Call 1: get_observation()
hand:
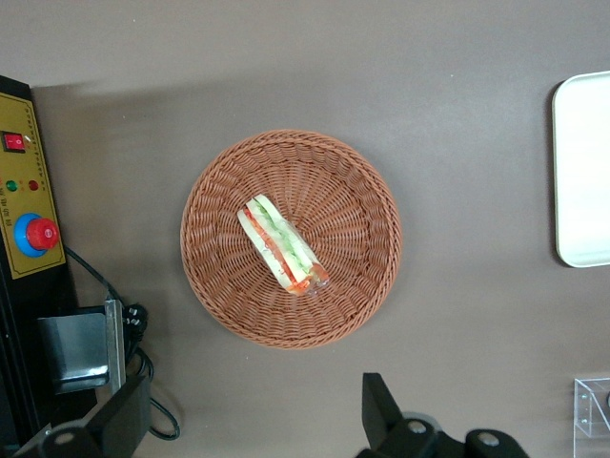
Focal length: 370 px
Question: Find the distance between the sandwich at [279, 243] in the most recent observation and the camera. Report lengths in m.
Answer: 0.449 meters.

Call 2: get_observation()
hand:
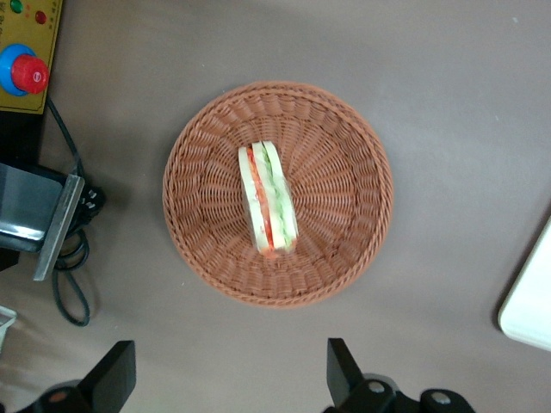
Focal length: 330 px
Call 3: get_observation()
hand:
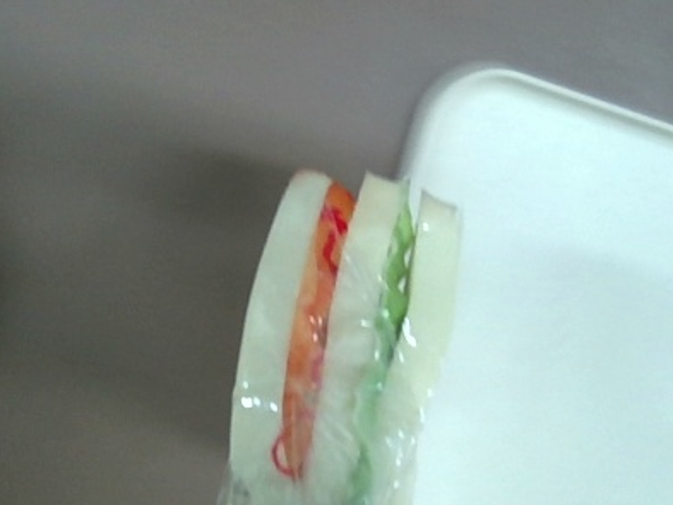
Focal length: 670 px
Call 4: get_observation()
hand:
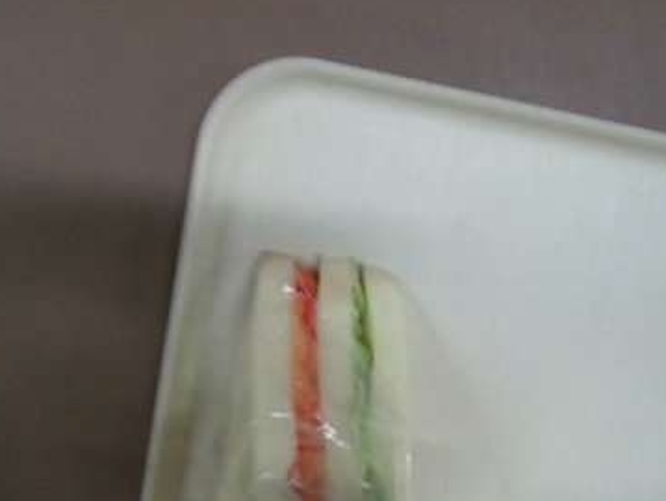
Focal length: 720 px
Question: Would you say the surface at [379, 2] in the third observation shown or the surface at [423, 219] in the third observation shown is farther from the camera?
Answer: My answer is the surface at [379, 2] in the third observation shown.

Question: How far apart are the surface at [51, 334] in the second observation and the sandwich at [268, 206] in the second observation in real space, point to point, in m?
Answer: About 0.433 meters.

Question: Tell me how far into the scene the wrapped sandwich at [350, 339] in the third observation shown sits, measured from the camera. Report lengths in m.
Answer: That's 0.151 meters.

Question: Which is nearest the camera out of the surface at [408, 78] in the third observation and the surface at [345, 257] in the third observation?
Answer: The surface at [345, 257] in the third observation, I think.

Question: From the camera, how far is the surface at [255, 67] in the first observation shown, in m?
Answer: Estimated at 0.514 meters.

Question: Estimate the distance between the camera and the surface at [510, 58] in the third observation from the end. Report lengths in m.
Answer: About 0.434 meters from the camera.

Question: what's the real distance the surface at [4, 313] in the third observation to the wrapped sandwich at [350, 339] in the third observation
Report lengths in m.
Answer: About 0.269 meters.

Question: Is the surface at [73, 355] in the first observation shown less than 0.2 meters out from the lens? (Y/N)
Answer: N

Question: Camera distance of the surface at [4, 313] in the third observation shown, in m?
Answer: The surface at [4, 313] in the third observation shown sits about 0.357 meters away.

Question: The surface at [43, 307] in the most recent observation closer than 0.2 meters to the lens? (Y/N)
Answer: N

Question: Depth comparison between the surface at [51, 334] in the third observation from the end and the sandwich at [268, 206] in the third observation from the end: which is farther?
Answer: The surface at [51, 334] in the third observation from the end is further away.

